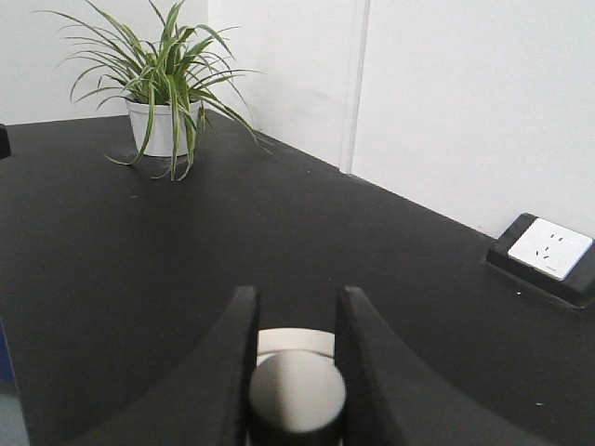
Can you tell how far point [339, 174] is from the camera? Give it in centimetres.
108.5
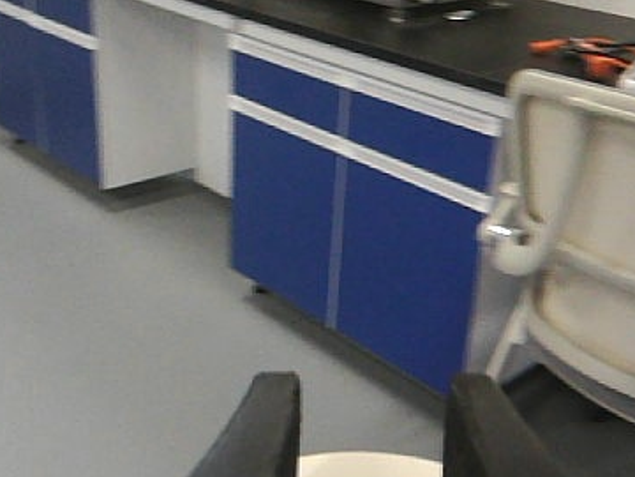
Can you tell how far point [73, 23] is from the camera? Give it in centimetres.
254.5
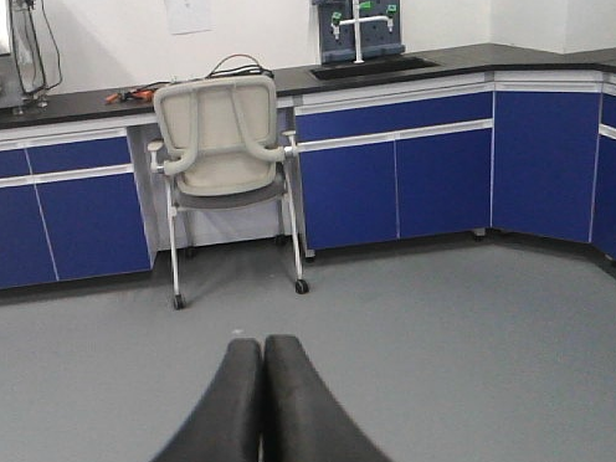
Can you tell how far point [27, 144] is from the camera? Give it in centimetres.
223.6
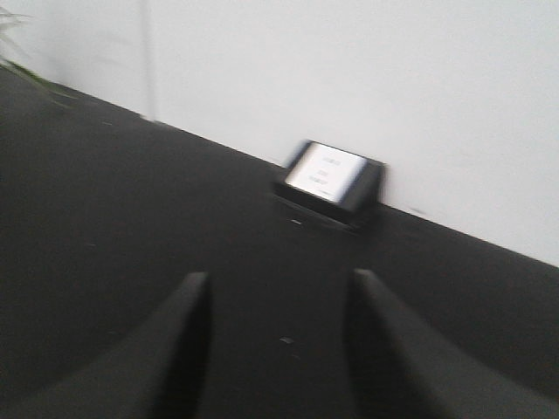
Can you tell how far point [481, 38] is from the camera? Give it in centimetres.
49.4
